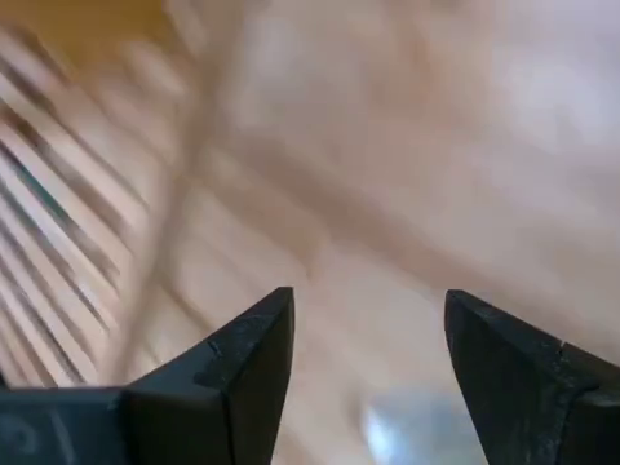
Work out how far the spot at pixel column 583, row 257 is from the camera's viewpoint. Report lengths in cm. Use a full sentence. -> From the viewpoint of this photo, the spot at pixel column 583, row 257 is 23.6 centimetres away.
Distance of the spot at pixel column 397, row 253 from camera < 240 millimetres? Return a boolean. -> False
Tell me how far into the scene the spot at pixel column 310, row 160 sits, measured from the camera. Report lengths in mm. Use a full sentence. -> Along the camera's viewing axis, the spot at pixel column 310, row 160 is 357 millimetres out.
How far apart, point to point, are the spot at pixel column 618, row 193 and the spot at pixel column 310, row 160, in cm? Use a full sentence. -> The distance of the spot at pixel column 618, row 193 from the spot at pixel column 310, row 160 is about 22.0 centimetres.
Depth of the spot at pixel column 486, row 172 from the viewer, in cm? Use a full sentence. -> The camera sees the spot at pixel column 486, row 172 at a depth of 27.0 centimetres.
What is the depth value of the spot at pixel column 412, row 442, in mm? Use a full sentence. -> The spot at pixel column 412, row 442 appears at a camera distance of 305 millimetres.
